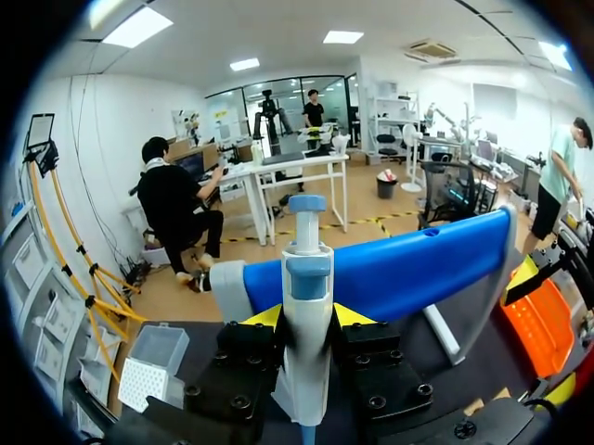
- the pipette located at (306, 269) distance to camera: 0.08 metres
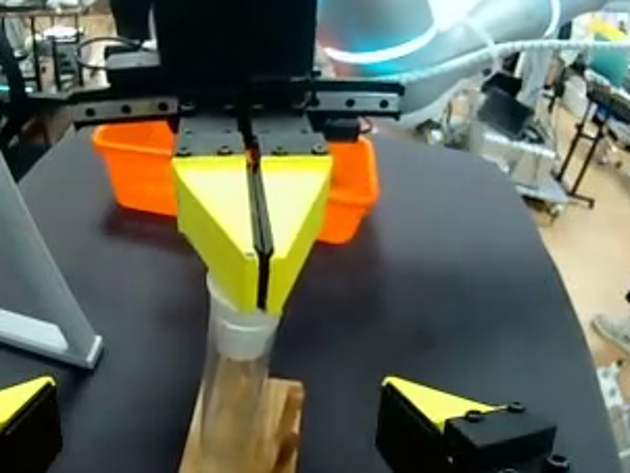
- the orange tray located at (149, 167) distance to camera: 0.41 metres
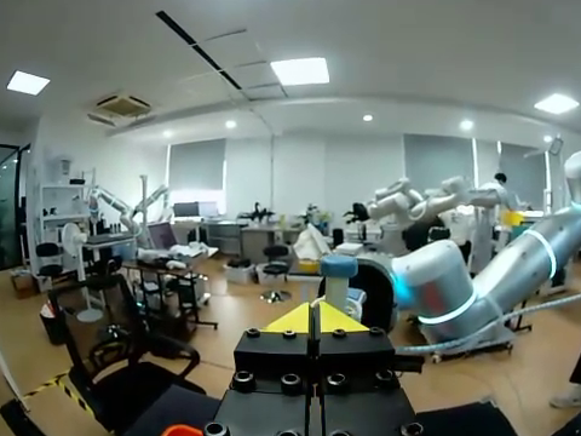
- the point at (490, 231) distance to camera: 1.66 metres
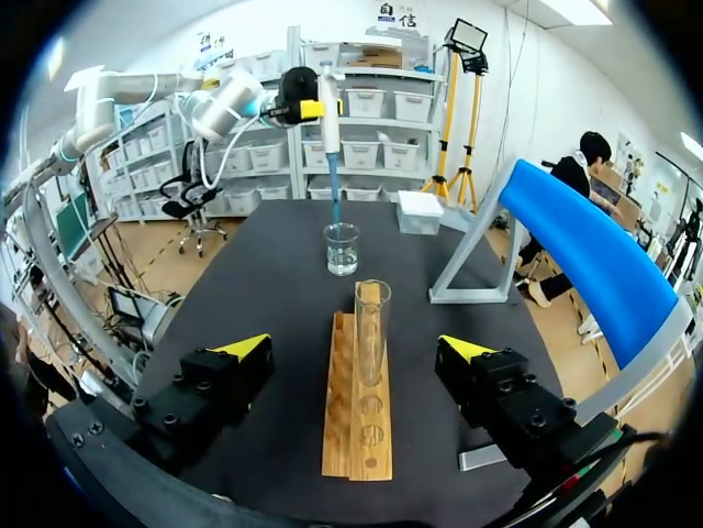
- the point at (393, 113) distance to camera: 1.72 metres
